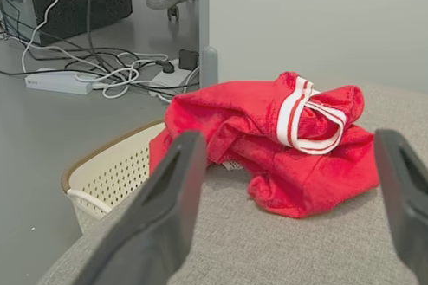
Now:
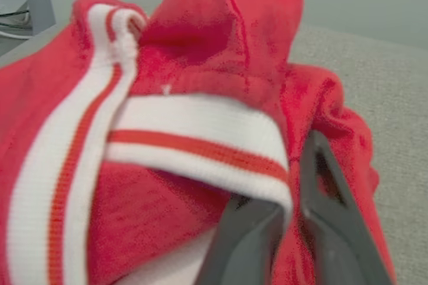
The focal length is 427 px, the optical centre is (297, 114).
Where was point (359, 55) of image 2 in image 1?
out of view
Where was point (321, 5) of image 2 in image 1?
out of view
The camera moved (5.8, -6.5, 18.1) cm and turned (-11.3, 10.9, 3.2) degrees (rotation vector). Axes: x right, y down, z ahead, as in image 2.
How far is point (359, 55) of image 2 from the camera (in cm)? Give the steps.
Match in image 1: out of view, so can't triangulate
Estimated depth: about 34.7 cm
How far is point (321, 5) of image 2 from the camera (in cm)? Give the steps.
Match in image 1: out of view, so can't triangulate
Estimated depth: about 67.2 cm
